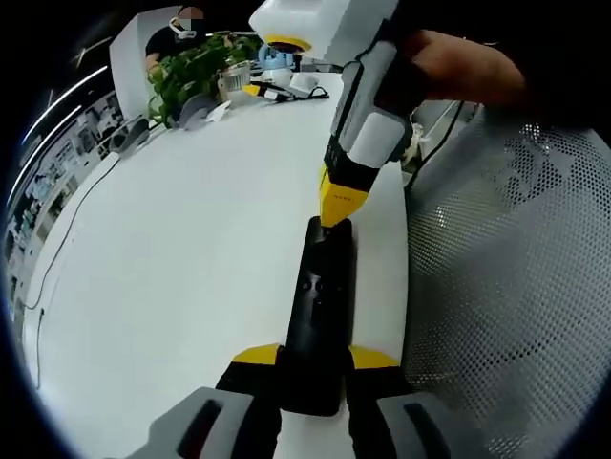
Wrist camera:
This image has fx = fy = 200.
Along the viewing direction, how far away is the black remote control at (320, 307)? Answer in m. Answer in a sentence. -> The black remote control at (320, 307) is at a depth of 0.123 meters.
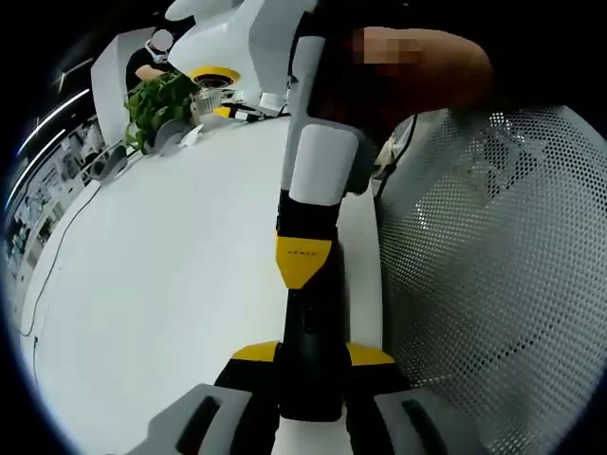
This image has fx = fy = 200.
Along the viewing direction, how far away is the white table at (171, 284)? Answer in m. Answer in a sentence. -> The white table at (171, 284) is at a depth of 0.147 meters.
